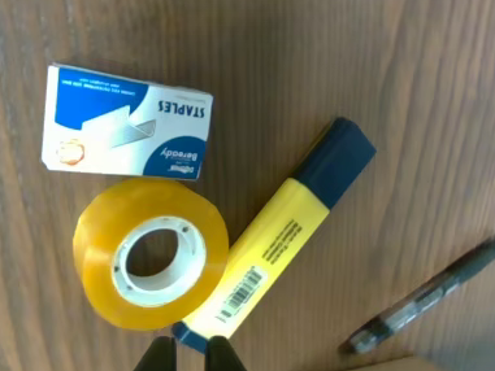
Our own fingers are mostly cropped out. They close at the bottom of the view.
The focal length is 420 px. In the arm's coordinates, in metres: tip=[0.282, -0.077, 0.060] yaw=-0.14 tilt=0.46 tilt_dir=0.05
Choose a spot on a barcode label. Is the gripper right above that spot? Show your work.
Barcode label: at (255, 275)
Where the gripper would land: (114, 257)
Offset right in the picture: about 0.060 m
Offset up in the picture: about -0.023 m
Picture right, in the arm's axes = (cos(yaw), sin(yaw)) = (cos(-0.14), sin(-0.14)) = (0.990, -0.140)
Picture up, in the arm's axes = (-sin(yaw), cos(yaw)) = (0.140, 0.990)
Move = offset right * picture right + offset up * picture up = 0.060 * (0.990, -0.140) + (-0.023) * (0.140, 0.990) = (0.056, -0.031) m
Goal = tip + move = (0.282, -0.077) + (0.056, -0.031) = (0.338, -0.108) m
Length of the move = sqrt(0.056^2 + (-0.031)^2) = 0.064 m
Lined up (within 0.02 m)? 0.064 >= 0.02, so no
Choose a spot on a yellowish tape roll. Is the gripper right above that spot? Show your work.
Yellowish tape roll: at (146, 206)
Where the gripper would land: (114, 257)
Offset right in the picture: about 0.012 m
Offset up in the picture: about 0.016 m
Picture right, in the arm's axes = (cos(yaw), sin(yaw)) = (cos(-0.14), sin(-0.14)) = (0.990, -0.140)
Picture up, in the arm's axes = (-sin(yaw), cos(yaw)) = (0.140, 0.990)
Move = offset right * picture right + offset up * picture up = 0.012 * (0.990, -0.140) + 0.016 * (0.140, 0.990) = (0.014, 0.014) m
Goal = tip + move = (0.282, -0.077) + (0.014, 0.014) = (0.296, -0.063) m
Length of the move = sqrt(0.014^2 + 0.014^2) = 0.01980 m
Lined up (within 0.02 m)? 0.01980 < 0.02, so yes
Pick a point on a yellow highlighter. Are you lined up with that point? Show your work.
Yellow highlighter: at (281, 228)
Where the gripper would land: (114, 257)
Offset right in the picture: about 0.070 m
Offset up in the picture: about -0.003 m
Picture right, in the arm's axes = (cos(yaw), sin(yaw)) = (cos(-0.14), sin(-0.14)) = (0.990, -0.140)
Picture up, in the arm's axes = (-sin(yaw), cos(yaw)) = (0.140, 0.990)
Move = offset right * picture right + offset up * picture up = 0.070 * (0.990, -0.140) + (-0.003) * (0.140, 0.990) = (0.069, -0.013) m
Goal = tip + move = (0.282, -0.077) + (0.069, -0.013) = (0.351, -0.090) m
Length of the move = sqrt(0.069^2 + (-0.013)^2) = 0.070 m
Lined up (within 0.02 m)? 0.070 >= 0.02, so no
